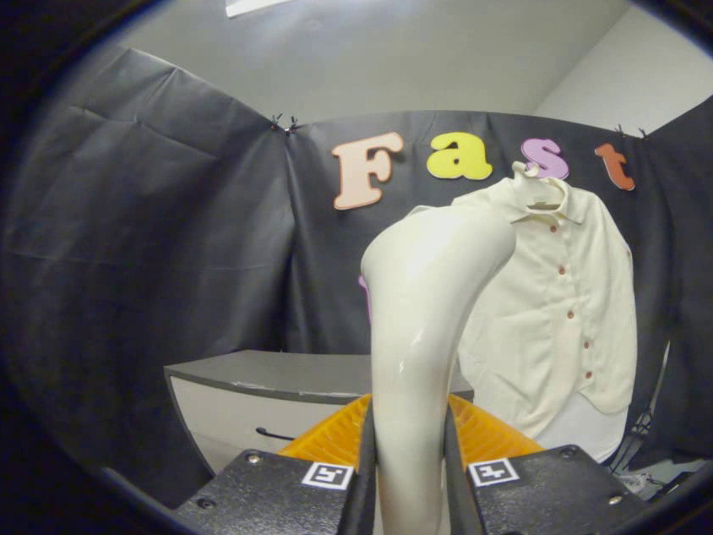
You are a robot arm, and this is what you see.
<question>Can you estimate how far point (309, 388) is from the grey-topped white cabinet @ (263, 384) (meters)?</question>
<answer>roughly 0.080 meters</answer>
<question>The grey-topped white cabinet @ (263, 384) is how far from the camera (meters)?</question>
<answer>I'd say 0.375 meters.</answer>
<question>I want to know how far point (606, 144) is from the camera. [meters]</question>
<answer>The camera is 0.726 meters from point (606, 144).</answer>
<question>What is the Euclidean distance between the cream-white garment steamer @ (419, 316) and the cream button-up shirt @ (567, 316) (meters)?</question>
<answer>It comes to 0.467 meters.</answer>
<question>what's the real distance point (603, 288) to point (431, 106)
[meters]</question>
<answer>The distance is about 2.320 meters.</answer>
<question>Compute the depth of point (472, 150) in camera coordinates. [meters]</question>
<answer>Maybe 0.862 meters.</answer>
